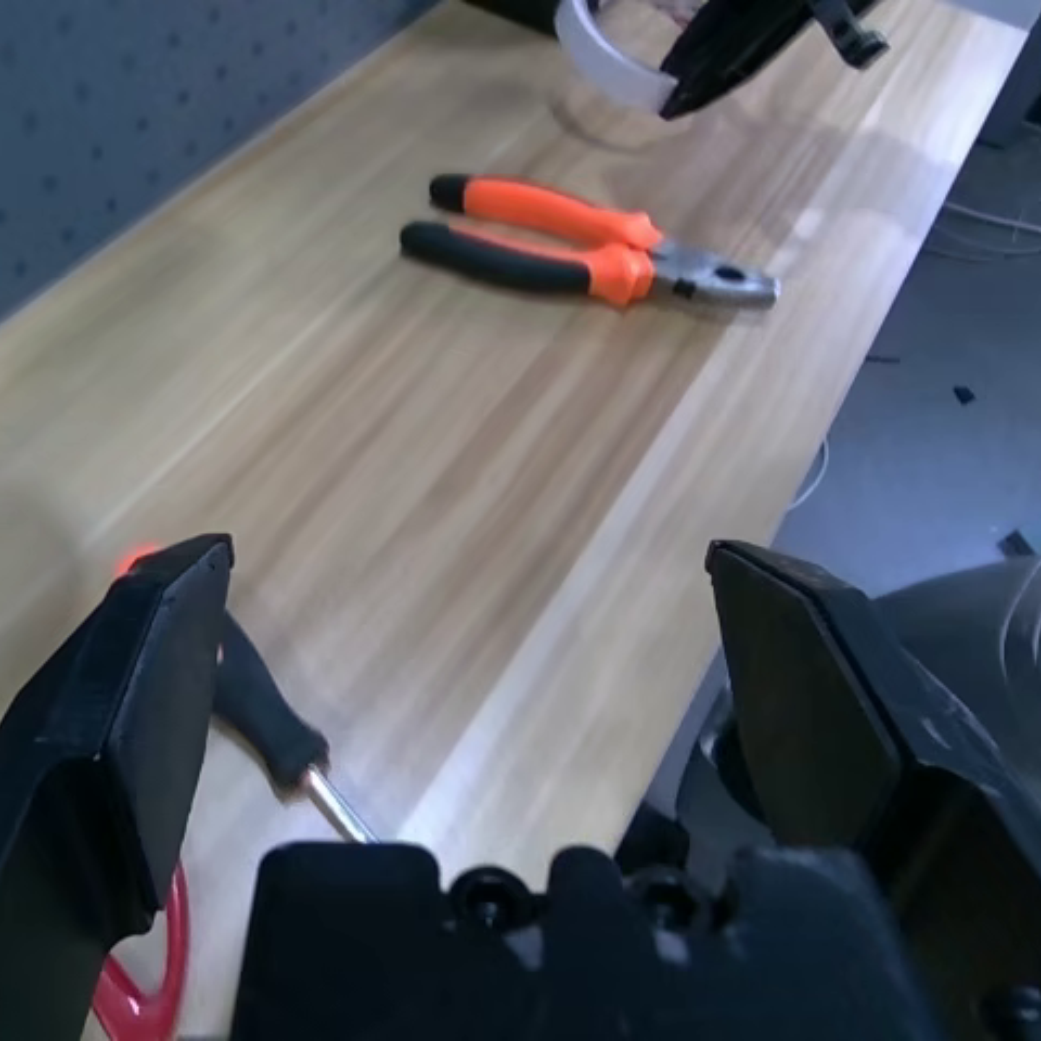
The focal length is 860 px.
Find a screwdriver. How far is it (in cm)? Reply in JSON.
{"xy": [248, 703], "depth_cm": 24.4}
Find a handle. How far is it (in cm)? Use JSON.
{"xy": [504, 200], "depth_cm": 36.9}
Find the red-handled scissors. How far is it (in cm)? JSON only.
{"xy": [113, 1003], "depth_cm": 20.8}
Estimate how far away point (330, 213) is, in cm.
37.5
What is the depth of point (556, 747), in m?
0.253
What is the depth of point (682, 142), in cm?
42.2
